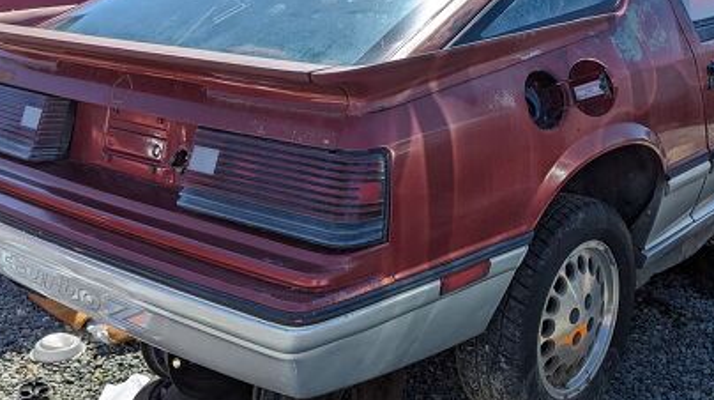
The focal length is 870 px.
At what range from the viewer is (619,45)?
240cm

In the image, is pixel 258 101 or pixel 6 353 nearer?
pixel 258 101

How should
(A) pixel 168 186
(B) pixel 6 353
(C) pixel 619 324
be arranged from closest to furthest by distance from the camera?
1. (A) pixel 168 186
2. (C) pixel 619 324
3. (B) pixel 6 353

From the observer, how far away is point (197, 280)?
6.17 feet

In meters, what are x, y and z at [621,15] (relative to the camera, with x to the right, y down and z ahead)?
(0.76, -0.53, 2.45)

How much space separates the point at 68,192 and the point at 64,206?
47 millimetres

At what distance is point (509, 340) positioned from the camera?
7.03 feet

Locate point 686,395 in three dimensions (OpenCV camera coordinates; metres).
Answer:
(1.07, 0.64, 2.81)

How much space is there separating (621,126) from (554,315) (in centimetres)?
55

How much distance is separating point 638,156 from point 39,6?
313cm

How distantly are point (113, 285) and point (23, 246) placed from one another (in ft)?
1.21

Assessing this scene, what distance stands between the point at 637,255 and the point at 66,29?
1.84 m

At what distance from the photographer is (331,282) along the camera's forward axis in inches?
69.0

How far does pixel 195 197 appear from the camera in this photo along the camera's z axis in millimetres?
1981

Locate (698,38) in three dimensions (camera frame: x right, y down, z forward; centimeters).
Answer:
(109, -51, 271)

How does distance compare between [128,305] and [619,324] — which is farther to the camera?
[619,324]

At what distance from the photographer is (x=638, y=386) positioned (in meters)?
2.88

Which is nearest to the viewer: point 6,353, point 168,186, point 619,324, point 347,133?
point 347,133

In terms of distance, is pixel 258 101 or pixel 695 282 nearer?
pixel 258 101

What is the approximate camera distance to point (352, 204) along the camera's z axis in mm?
1786

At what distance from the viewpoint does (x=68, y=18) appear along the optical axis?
2.73 metres

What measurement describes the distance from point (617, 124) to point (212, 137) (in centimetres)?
109

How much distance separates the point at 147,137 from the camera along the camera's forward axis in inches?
86.5
